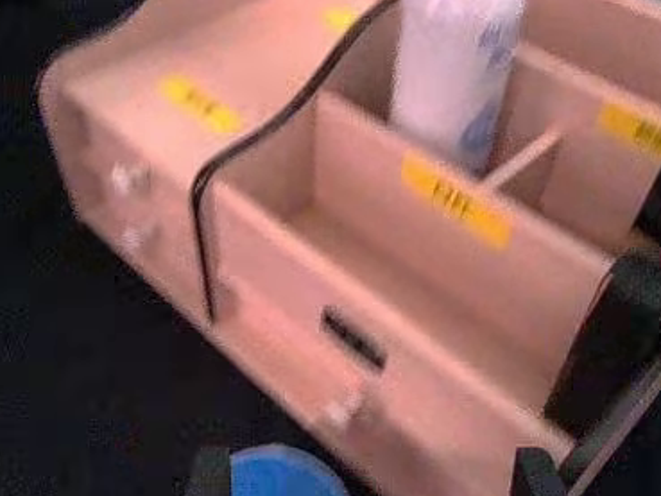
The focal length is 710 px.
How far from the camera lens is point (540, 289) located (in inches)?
9.84

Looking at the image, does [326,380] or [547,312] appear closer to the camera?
[547,312]

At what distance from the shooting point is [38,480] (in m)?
0.28

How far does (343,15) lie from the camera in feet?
1.24

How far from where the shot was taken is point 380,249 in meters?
0.31

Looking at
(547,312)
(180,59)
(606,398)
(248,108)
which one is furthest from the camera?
(180,59)

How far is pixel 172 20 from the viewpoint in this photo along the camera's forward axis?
0.35m

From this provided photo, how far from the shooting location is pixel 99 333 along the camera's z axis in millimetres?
330

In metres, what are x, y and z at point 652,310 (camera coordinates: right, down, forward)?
(0.089, 0.017, 0.193)

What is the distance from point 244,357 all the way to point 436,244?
0.10 meters

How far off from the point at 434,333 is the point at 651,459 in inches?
4.28

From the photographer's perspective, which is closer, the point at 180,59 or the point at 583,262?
the point at 583,262

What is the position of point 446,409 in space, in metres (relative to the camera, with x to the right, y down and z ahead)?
(0.038, 0.052, 0.227)

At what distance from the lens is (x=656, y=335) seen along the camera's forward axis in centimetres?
19.8

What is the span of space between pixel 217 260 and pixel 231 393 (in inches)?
2.35

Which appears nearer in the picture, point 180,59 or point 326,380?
point 326,380

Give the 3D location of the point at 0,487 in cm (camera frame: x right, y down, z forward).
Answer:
(-13.0, 9.5, 27.9)

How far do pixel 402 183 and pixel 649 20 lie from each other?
0.12m

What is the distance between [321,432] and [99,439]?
0.304 ft

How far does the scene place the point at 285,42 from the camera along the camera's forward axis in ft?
1.18

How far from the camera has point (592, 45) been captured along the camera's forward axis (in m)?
0.31

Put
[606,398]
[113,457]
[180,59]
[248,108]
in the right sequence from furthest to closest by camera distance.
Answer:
[180,59] > [248,108] > [113,457] > [606,398]
